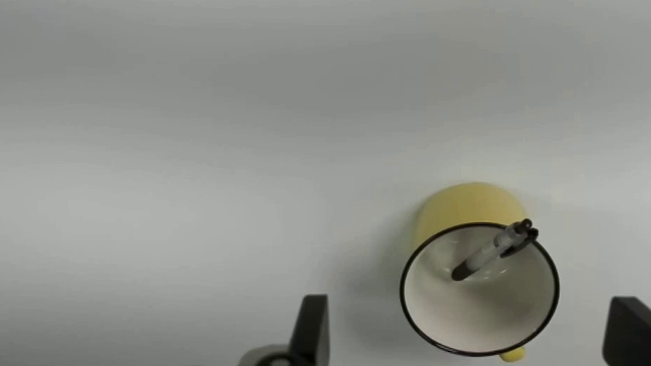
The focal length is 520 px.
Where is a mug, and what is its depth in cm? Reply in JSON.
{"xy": [479, 316], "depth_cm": 35.3}
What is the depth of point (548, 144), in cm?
35.8
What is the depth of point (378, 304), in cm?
43.6
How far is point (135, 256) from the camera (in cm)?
43.9
